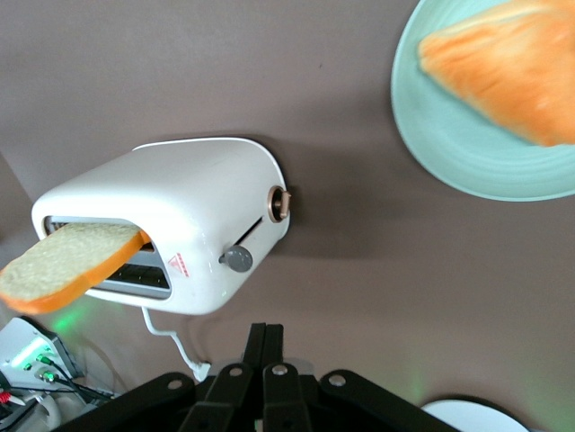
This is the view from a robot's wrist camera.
Question: Compute the norm of the vector from the surface at 179,240 to the surface at 389,400.
Answer: ~21.5 centimetres

Question: how far the surface at 87,34 from the surface at 278,262
Answer: ~36.1 centimetres

Question: Looking at this photo, what's the depth of the surface at 389,400?
Answer: ~9.3 centimetres

Question: Estimate how far from the lens the surface at 411,168 is.
Answer: ~33.8 centimetres

Question: From where this photo was taken, how far away is the surface at 465,204?
Answer: ~33.4 centimetres

Question: What is the Euclidean distance between the surface at 465,204 and the surface at 411,168?
Answer: ~6.3 centimetres

Question: Check whether the surface at 278,262 lies at a greater depth than the surface at 481,43. Yes or no?
Answer: yes

